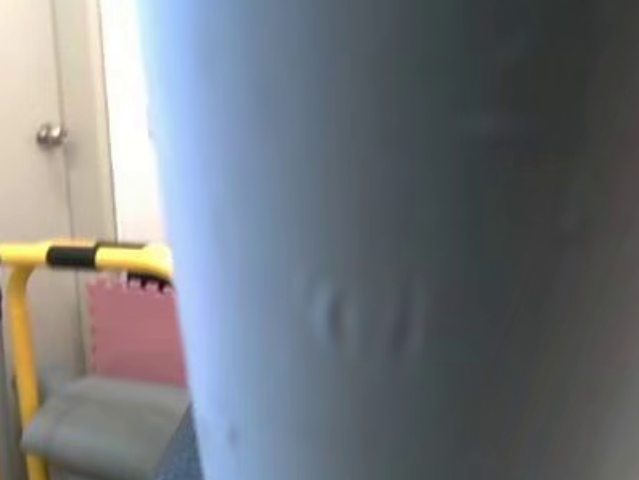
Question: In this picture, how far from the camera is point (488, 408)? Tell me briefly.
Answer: I'd say 0.070 m.

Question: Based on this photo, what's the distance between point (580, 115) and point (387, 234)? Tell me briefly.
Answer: That's roughly 0.021 m.

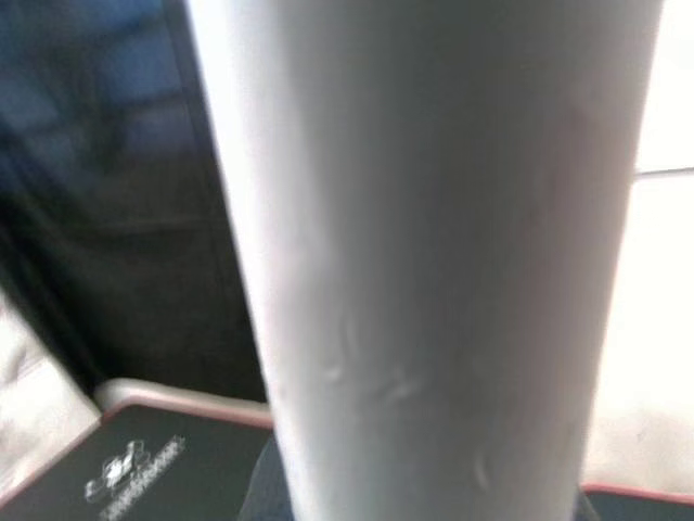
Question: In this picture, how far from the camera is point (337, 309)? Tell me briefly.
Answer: I'd say 0.067 m.

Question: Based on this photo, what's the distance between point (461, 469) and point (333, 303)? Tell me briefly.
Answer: That's roughly 0.038 m.

